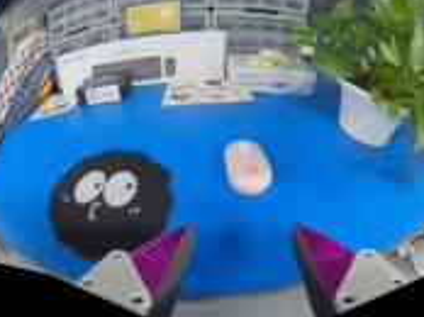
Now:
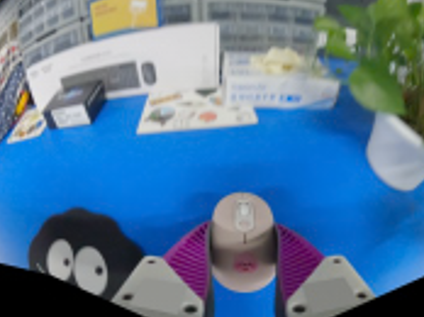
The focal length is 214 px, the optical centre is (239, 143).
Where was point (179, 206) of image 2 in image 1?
[197, 144]
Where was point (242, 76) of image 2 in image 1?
[242, 68]
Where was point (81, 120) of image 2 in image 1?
[113, 98]
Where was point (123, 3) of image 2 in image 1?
[154, 11]
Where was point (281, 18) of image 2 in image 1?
[272, 28]
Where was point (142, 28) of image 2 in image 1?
[167, 31]
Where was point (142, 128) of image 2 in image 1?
[166, 102]
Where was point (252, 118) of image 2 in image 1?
[249, 98]
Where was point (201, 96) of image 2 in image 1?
[210, 85]
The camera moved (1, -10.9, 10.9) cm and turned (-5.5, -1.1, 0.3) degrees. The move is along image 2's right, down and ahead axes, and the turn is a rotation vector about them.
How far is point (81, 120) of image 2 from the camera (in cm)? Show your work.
In image 1: (113, 98)
Lens distortion: too large to triangulate
Estimated depth ≈ 34.1 cm
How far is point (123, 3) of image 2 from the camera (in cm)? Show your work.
In image 1: (154, 11)
Lens distortion: too large to triangulate
Estimated depth ≈ 28.7 cm
